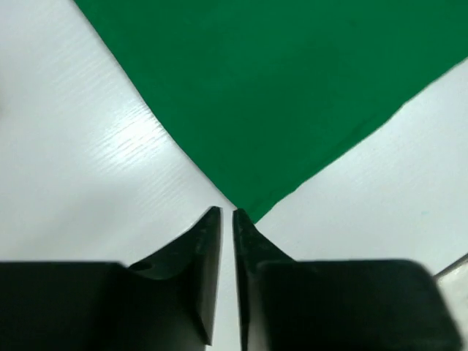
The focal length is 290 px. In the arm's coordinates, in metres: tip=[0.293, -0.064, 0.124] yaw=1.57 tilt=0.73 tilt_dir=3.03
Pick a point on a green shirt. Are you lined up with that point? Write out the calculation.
Green shirt: pixel (278, 88)
Where the gripper would land if lowered vertically: (217, 176)
Gap right in the image ≈ 0.055 m
Gap up in the image ≈ 0.078 m
Image right, in the arm's axes = (cos(yaw), sin(yaw)) = (cos(1.57), sin(1.57)) = (0.001, 1.000)
Image up, in the arm's axes = (-sin(yaw), cos(yaw)) = (-1.000, 0.001)
Move = gap right · image right + gap up · image up = 0.055 · (0.001, 1.000) + 0.078 · (-1.000, 0.001) = (-0.078, 0.055) m
Goal = tip + move = (0.293, -0.064) + (-0.078, 0.055) = (0.215, -0.009) m
Length of the move = √((-0.078)² + 0.055²) = 0.095 m
Lined up (within 0.02 m)? 0.095 ≥ 0.02, so no
